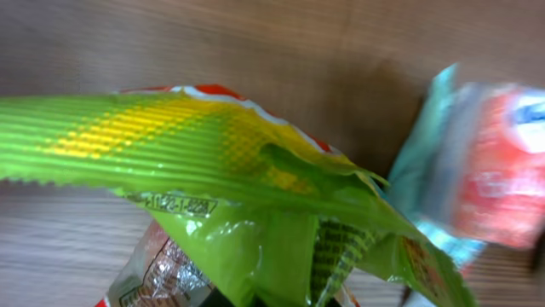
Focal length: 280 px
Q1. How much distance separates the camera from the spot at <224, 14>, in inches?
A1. Roughly 5.8 in

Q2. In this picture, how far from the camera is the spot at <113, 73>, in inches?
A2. Roughly 5.7 in

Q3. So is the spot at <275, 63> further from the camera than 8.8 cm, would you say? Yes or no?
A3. Yes

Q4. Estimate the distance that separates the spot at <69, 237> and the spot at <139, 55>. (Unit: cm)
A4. Roughly 11.5 cm

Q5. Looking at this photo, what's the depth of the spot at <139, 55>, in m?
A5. Roughly 0.145 m

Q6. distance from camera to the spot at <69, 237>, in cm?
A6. Roughly 16.2 cm

